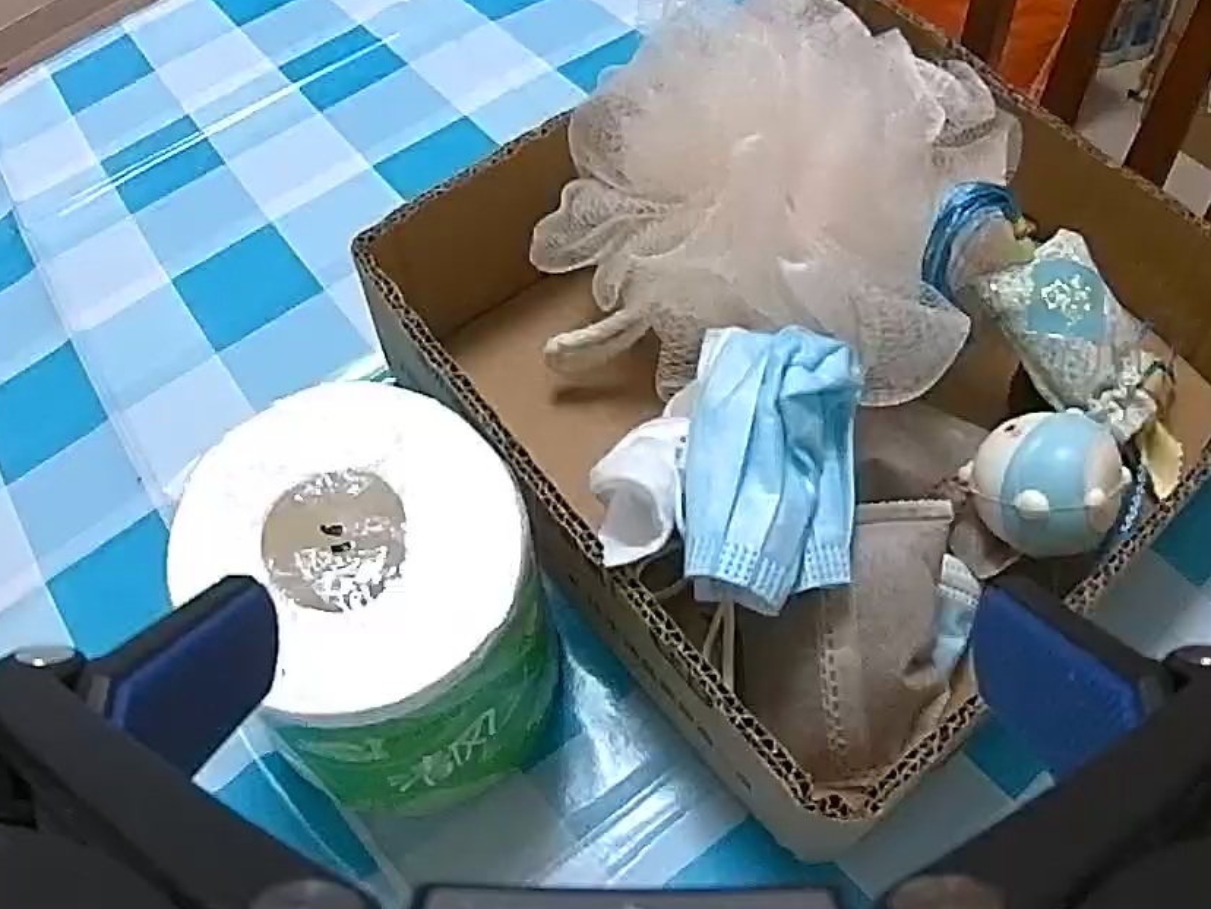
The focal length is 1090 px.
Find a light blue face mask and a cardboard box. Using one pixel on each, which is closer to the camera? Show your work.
Light blue face mask: at (765, 485), depth ≈ 29.6 cm
Cardboard box: at (464, 313), depth ≈ 42.9 cm
Comparison: 29.6 < 42.9
Closer to the camera: light blue face mask
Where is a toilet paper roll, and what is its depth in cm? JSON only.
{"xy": [366, 505], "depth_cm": 28.2}
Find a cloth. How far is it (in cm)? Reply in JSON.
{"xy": [73, 274], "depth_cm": 48.1}
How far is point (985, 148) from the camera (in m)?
0.373
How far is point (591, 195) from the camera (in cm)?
38.1
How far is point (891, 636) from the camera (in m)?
0.298
